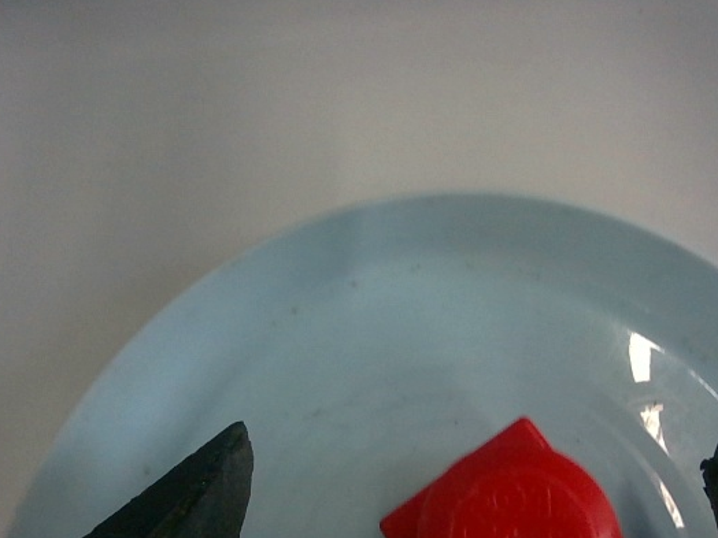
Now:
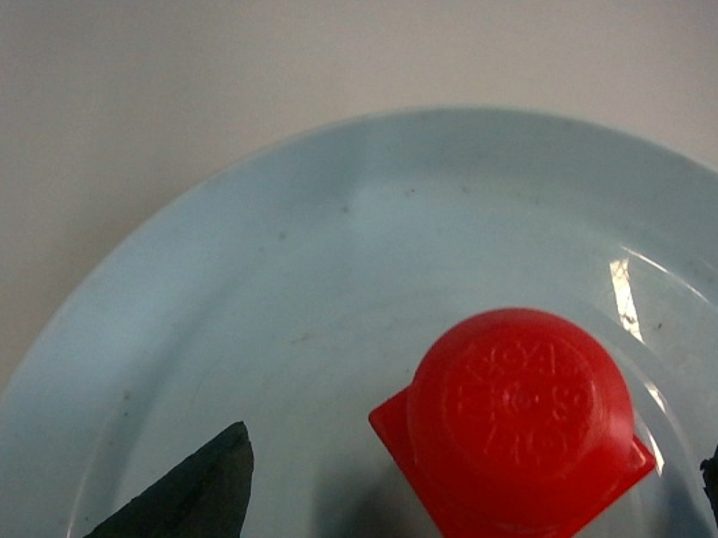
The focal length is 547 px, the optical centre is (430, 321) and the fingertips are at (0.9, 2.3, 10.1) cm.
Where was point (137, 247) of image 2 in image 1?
[156, 330]
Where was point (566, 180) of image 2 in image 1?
[567, 259]
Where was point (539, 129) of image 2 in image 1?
[539, 212]
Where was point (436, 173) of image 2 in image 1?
[440, 251]
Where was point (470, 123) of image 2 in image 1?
[472, 205]
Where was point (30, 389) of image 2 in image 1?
[59, 472]
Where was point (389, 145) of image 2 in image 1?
[393, 225]
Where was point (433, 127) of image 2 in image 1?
[436, 209]
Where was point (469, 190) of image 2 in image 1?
[473, 266]
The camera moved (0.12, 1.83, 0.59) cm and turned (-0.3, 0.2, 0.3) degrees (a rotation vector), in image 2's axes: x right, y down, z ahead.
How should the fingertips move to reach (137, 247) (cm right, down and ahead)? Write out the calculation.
Match in image 1: (156, 330)
Lens distortion: small
Without the rotation = (156, 330) rotated by (0.3, -0.2, -0.3) degrees = (154, 329)
Shift in y = 329 − 247 = 82 px
Pixels from centre = 329 − 321 = 8 px
Depth = (focal length × move down − pixels from centre × move ahead) / shift = (547 × 1.83 − 8 × 0.59) / 82 = (1001.01 − 4.72) / 82 = 996.29 / 82 = 12.1 cm
Right of the camera = (x − centre x) × depth / focal length = (137 − 430) × 12.1 / 547 = -6.5 cm
Down from the camera = (y − centre y) × depth / focal length = (247 − 321) × 12.1 / 547 = -1.6 cm
Offset = (right, down, depth) − fingertips = (-6.5, -1.6, 12.1) − (0.9, 2.3, 10.1) = (-7.4, -3.9, 2.0) cm
Between the fingers? no
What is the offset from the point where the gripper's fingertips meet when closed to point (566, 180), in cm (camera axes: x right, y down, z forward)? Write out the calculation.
Match in image 1: (567, 259)
Lens distortion: small
Without the rotation = (567, 259) rotated by (0.3, -0.2, -0.3) degrees = (565, 255)
Shift in y = 255 − 180 = 75 px
Pixels from centre = 255 − 321 = -66 px
Depth = (focal length × move down − pixels from centre × move ahead) / shift = (547 × 1.83 − (-66) × 0.59) / 75 = (1001.01 − (-38.94)) / 75 = 1039.95 / 75 = 13.9 cm
Right of the camera = (x − centre x) × depth / focal length = (566 − 430) × 13.9 / 547 = 3.5 cm
Down from the camera = (y − centre y) × depth / focal length = (180 − 321) × 13.9 / 547 = -3.6 cm
Offset = (right, down, depth) − fingertips = (3.5, -3.6, 13.9) − (0.9, 2.3, 10.1) = (2.6, -5.9, 3.8) cm
Between the fingers? no
